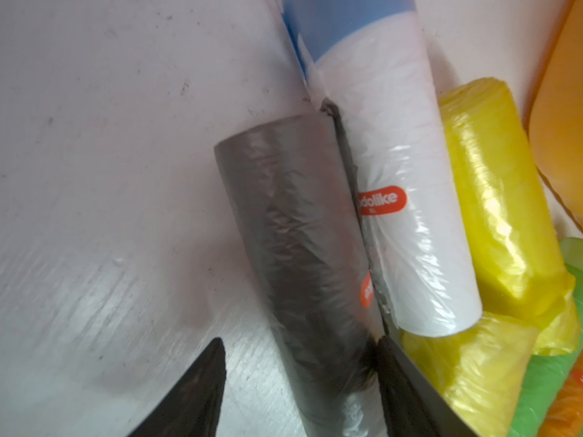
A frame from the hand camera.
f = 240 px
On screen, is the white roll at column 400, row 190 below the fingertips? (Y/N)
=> N.
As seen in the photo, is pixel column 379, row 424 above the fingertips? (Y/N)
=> N.
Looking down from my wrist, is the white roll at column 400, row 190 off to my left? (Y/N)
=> N.
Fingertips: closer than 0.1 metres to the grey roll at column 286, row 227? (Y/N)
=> Y.
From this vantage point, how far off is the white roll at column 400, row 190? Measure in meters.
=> 0.094
